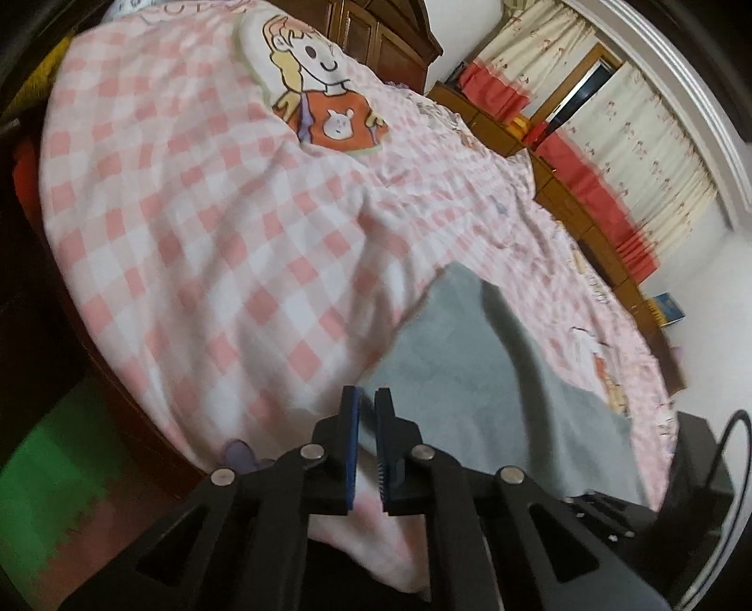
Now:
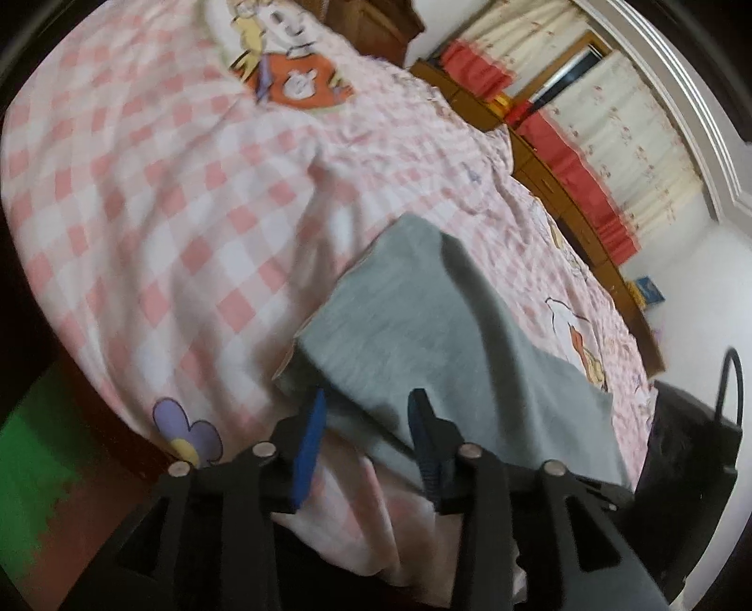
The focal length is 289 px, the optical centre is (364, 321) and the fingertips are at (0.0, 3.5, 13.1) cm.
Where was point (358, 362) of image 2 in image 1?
[413, 406]
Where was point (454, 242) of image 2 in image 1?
[493, 289]
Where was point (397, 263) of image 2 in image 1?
[445, 313]
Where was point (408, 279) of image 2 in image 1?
[455, 327]
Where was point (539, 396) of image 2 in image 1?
[565, 428]
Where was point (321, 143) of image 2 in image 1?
[367, 189]
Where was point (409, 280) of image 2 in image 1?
[455, 328]
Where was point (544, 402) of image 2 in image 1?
[570, 432]
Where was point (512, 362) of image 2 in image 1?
[543, 400]
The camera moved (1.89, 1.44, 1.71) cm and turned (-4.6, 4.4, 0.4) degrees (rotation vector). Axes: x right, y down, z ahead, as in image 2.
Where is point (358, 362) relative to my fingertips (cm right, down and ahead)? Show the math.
In image 1: (413, 406)
Lens distortion: too large to triangulate
Estimated depth ≈ 13.5 cm
Right of the camera = (x - centre x) × depth / focal length = (358 - 364) × 13.5 / 289 = -0.3 cm
Down from the camera = (y - centre y) × depth / focal length = (362 - 321) × 13.5 / 289 = 1.9 cm
Offset = (right, down, depth) - fingertips = (-0.3, 1.9, 13.5) - (0.0, 3.5, 13.1) = (-0.3, -1.6, 0.4) cm
Between the fingers? maybe
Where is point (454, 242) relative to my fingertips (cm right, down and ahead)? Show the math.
In image 1: (493, 289)
Lens distortion: too large to triangulate
Estimated depth ≈ 19.2 cm
Right of the camera ≈ 6.4 cm
Down from the camera ≈ -5.6 cm
Offset = (right, down, depth) - fingertips = (6.4, -5.6, 19.2) - (0.0, 3.5, 13.1) = (6.4, -9.1, 6.1) cm
Between the fingers? no
